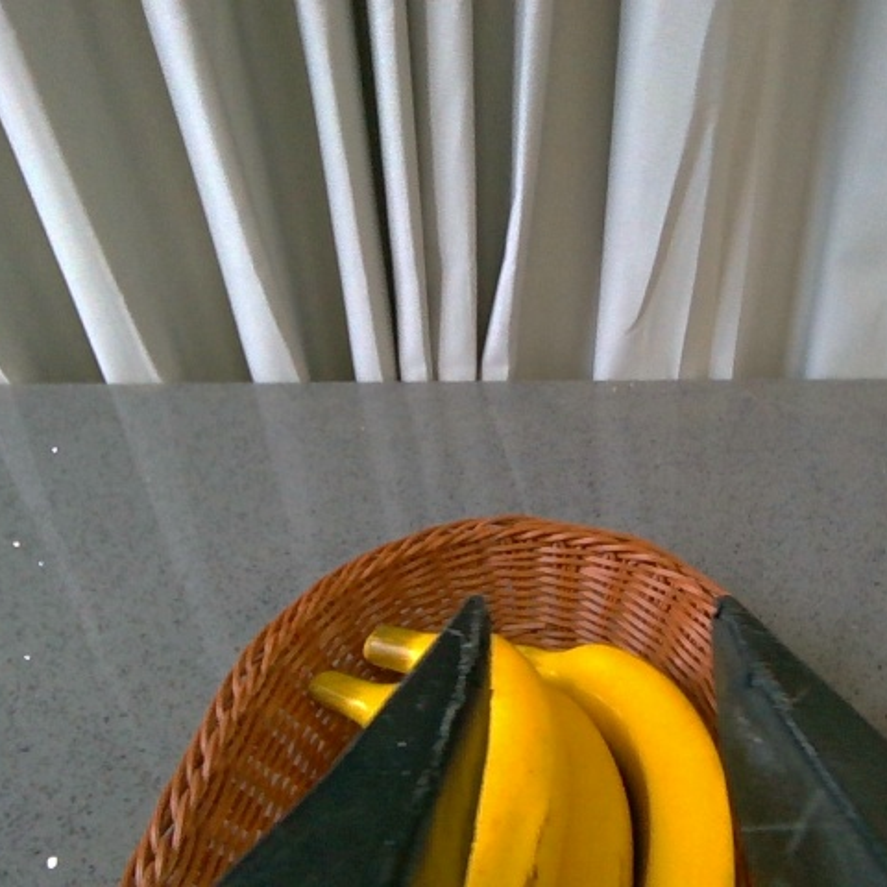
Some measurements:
Please estimate how far the wicker basket at (564, 583) lies ahead of the gripper tips along its pointing axis. Answer in a sentence.

Along the gripper's pointing direction, the wicker basket at (564, 583) lies ahead of the fingertips by 20.7cm.

Please estimate how far the banana at (523, 812) lies ahead of the gripper tips along its pointing axis. Answer in a sentence.

Along the gripper's pointing direction, the banana at (523, 812) lies ahead of the fingertips by 6.6cm.

Aligning with the banana at (523, 812). Lateral correction? Vertical correction? Answer in a sentence.

For a straight-on approach to the banana at (523, 812), shift the end effector 1.4cm left and 14.2cm down.

